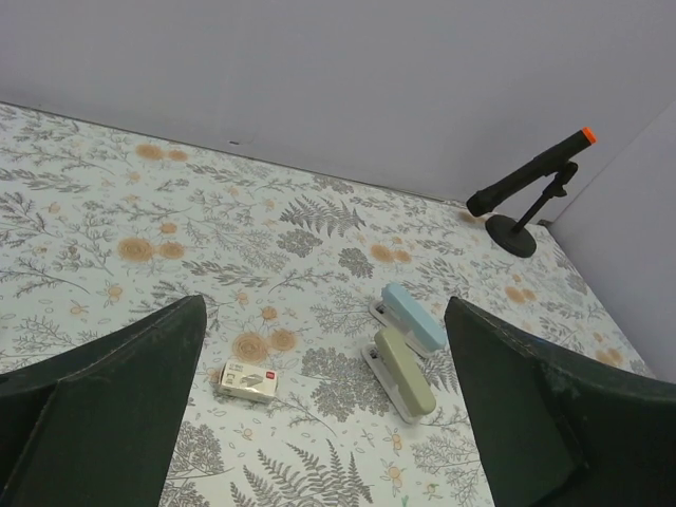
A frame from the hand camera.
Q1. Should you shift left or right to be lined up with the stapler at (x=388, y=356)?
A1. Right

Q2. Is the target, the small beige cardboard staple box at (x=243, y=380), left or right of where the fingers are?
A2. Left

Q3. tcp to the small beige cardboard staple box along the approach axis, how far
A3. 8.5 cm

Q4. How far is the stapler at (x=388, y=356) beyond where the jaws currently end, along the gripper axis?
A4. 13.4 cm

